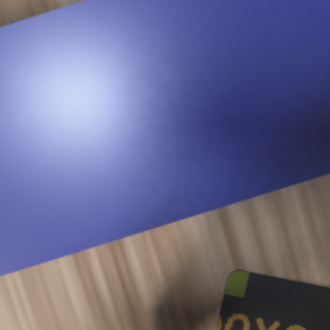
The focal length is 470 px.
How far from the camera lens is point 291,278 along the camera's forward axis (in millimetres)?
123

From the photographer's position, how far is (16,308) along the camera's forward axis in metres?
0.130

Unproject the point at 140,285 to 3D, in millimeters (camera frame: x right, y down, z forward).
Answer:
(-7, 32, 126)

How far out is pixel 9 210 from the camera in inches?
3.91

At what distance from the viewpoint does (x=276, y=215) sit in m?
0.121

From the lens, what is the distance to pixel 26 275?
0.421 ft

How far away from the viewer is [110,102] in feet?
0.312

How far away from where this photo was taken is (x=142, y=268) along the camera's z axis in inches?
4.95

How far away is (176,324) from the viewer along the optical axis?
0.415 feet

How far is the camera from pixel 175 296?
4.95 inches
